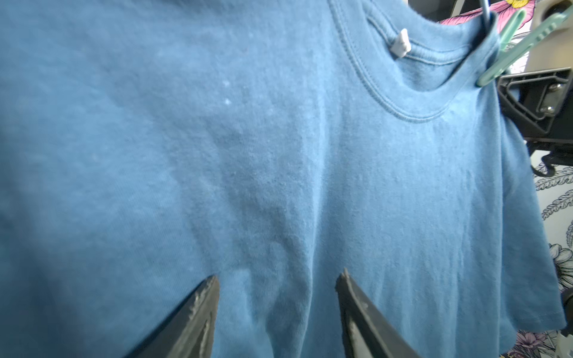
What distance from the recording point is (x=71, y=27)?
6.0 centimetres

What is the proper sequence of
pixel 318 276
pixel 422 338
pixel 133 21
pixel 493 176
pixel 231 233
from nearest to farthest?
pixel 133 21 → pixel 231 233 → pixel 318 276 → pixel 422 338 → pixel 493 176

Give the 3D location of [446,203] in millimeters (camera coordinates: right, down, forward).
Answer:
(163, 27, 196)

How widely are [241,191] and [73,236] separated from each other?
2.29 inches

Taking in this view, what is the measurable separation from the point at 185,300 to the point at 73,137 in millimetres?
68

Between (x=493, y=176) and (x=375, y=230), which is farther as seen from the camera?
(x=493, y=176)

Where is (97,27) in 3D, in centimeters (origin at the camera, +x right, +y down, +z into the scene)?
(-5.8, -4.3, 6.3)

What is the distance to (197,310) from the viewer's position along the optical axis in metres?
0.07

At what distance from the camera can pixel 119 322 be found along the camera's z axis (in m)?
0.07

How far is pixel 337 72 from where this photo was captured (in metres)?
0.12

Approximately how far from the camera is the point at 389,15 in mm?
139

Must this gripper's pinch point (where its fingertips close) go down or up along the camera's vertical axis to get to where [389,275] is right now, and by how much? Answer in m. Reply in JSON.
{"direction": "down", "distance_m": 0.028}

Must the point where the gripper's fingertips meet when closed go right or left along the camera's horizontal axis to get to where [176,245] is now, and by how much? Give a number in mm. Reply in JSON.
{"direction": "left", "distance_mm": 43}

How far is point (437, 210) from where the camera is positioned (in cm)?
19.0

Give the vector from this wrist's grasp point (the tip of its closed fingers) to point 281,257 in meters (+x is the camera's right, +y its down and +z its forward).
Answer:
(0.001, -0.007, 0.015)

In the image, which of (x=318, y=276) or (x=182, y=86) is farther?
(x=318, y=276)

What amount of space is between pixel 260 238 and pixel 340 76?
3.90 inches

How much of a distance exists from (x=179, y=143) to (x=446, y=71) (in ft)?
0.74

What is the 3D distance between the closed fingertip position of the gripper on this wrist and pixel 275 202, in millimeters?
38

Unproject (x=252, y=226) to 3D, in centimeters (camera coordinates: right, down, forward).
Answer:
(-1.4, 2.5, 10.2)

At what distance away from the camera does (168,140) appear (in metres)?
0.08

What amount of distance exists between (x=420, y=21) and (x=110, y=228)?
0.23 meters

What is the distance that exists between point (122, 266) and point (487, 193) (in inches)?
12.14

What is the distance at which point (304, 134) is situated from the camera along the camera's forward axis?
0.11 metres

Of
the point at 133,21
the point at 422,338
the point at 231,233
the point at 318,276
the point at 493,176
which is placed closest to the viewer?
the point at 133,21

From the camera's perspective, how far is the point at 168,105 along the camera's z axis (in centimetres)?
7.6

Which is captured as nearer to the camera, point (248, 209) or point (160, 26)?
point (160, 26)
